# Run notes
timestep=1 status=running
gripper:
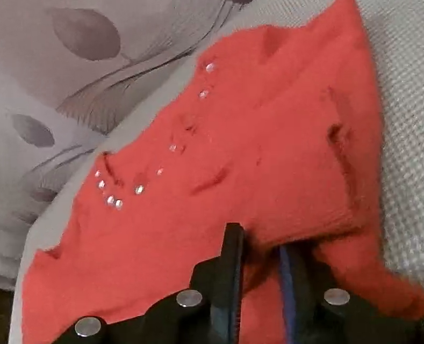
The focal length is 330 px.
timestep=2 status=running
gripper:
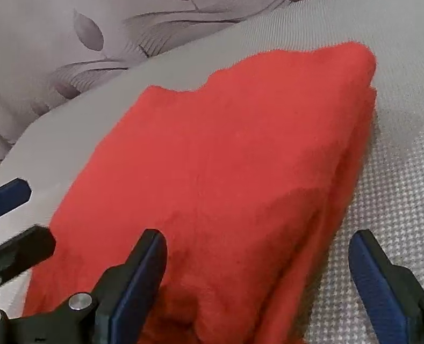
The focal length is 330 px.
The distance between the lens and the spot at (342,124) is 141 mm.
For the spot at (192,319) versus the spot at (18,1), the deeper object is the spot at (18,1).
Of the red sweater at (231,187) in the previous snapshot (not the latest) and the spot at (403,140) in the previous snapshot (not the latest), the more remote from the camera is the red sweater at (231,187) in the previous snapshot (not the latest).
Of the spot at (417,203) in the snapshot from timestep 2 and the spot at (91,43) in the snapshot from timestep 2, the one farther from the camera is the spot at (91,43) in the snapshot from timestep 2.
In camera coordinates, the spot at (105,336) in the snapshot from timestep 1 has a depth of 74 mm.
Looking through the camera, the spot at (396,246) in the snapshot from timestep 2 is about 127 mm away.
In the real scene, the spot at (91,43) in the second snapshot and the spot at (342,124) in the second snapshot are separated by 531 mm, point to point.
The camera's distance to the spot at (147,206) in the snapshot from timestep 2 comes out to 172 mm.
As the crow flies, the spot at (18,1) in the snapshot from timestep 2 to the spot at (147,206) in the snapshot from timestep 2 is 561 mm.
